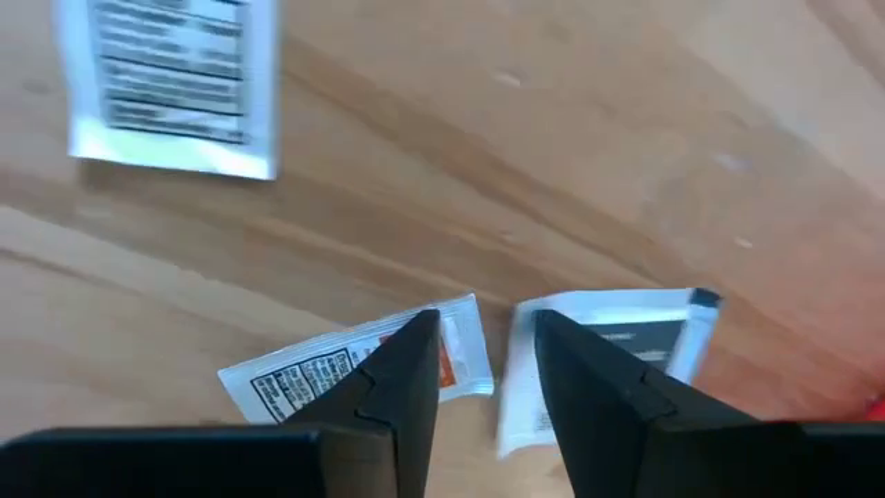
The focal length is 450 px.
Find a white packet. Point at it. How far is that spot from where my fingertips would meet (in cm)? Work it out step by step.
Where the fingertips would meet: pixel (495, 326), depth ≈ 10.9 cm
White packet: pixel (170, 60), depth ≈ 8.1 cm
Ahead = object depth − fingertip depth = 8.1 − 10.9 = -2.8 cm
Right of the fingertips ≈ -6.2 cm
Down from the fingertips ≈ -5.3 cm
Straight-line distance = √(ahead² + right² + down²) = √((-2.8)² + (-6.2)² + (-5.3)²) = 8.6 cm
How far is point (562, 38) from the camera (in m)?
0.086
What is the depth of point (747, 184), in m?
0.107
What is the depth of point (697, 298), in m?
0.125
